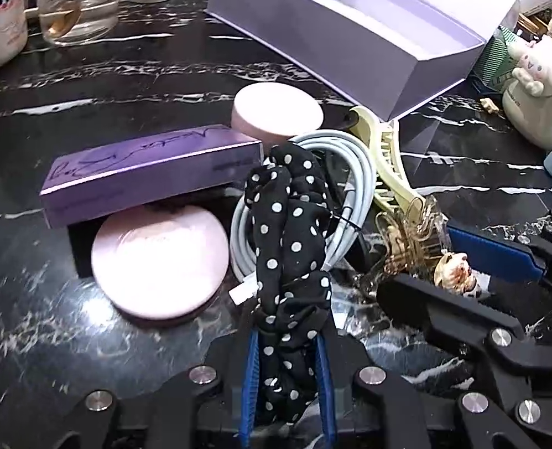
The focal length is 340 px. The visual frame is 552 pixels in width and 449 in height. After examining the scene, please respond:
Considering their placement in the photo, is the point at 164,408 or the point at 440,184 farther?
the point at 440,184

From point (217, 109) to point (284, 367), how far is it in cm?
15.8

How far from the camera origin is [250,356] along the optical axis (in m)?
0.088

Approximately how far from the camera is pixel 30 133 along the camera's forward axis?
15.9 cm

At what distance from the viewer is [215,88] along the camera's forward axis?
0.701 ft

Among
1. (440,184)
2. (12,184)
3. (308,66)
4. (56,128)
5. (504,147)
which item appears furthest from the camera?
(504,147)

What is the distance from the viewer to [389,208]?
0.517 feet

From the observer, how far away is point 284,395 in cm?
10.0

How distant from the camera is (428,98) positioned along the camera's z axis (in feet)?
0.896

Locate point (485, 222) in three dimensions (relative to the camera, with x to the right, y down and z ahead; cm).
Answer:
(14.1, -0.1, 19.7)

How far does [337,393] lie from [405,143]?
0.196 m

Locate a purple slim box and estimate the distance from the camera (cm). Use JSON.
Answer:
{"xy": [153, 177], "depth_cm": 12.3}

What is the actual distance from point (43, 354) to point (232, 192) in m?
0.112

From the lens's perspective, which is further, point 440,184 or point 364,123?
point 440,184

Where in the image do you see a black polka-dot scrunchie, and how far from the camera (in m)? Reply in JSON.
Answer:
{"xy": [291, 247], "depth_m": 0.106}

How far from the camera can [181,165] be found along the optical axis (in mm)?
127

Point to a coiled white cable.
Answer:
(336, 191)

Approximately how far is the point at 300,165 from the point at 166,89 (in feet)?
0.449

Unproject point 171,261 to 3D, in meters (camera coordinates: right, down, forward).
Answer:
(-0.040, 0.014, 0.124)

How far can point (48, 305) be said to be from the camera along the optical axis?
0.112 m
